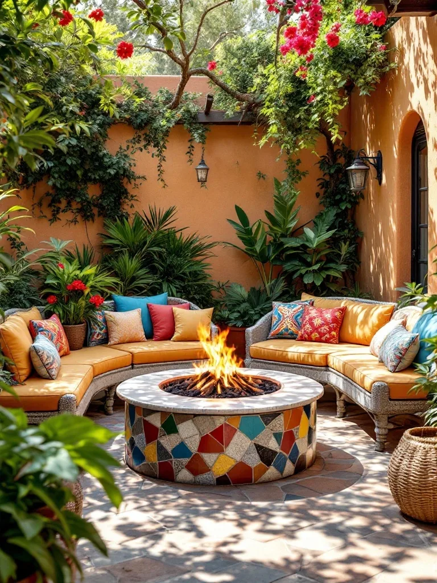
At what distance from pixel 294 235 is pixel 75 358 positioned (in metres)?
3.79

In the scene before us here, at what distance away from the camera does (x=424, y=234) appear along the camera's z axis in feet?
21.0

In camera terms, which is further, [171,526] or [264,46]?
[264,46]

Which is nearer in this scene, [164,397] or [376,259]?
[164,397]

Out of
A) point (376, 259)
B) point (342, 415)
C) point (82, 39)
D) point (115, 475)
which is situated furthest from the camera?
point (376, 259)

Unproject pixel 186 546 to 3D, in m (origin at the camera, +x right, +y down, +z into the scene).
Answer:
(-0.17, 1.32, 3.17)

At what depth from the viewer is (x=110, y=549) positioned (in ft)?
10.3

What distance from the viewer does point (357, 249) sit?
8195mm

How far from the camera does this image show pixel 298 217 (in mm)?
8508

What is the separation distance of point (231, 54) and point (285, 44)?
209 cm

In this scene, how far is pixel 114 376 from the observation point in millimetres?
6098

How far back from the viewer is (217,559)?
3.01 metres

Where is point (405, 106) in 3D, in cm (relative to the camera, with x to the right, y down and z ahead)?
(190, -188, 622)

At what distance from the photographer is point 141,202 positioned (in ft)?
27.1

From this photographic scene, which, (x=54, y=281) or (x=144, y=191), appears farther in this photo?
(x=144, y=191)

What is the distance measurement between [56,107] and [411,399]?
5.21 metres

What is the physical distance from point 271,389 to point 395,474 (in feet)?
4.81

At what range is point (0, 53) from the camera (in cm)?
211

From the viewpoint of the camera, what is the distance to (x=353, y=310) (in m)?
6.64

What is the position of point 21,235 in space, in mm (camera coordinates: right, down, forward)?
(-2474, -698, 7723)

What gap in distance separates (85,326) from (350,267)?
3.56 m

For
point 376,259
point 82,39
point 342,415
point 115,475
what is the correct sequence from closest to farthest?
point 82,39, point 115,475, point 342,415, point 376,259

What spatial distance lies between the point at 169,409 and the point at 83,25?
3627 millimetres
